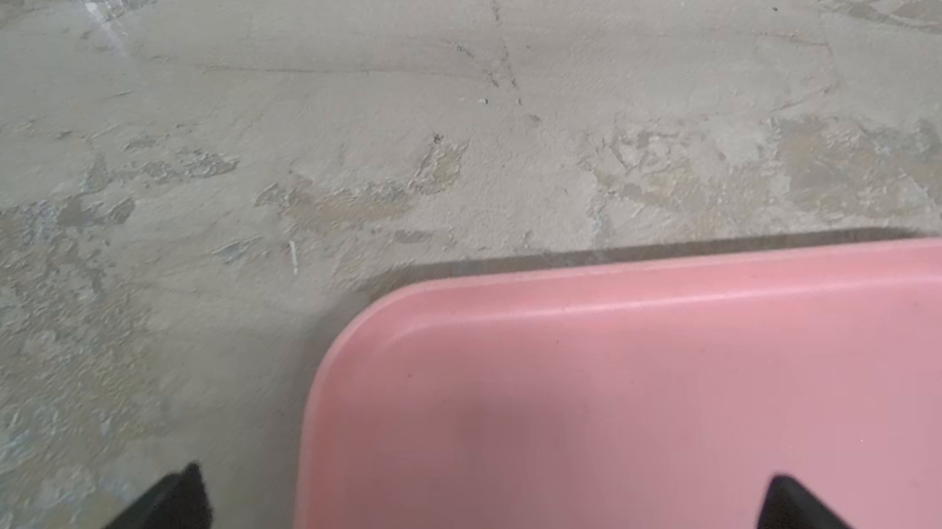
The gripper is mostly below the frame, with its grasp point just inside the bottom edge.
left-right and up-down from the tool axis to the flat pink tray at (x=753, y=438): 6.9 cm to the right, 3.2 cm down.
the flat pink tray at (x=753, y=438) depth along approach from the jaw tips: 4.0 cm.
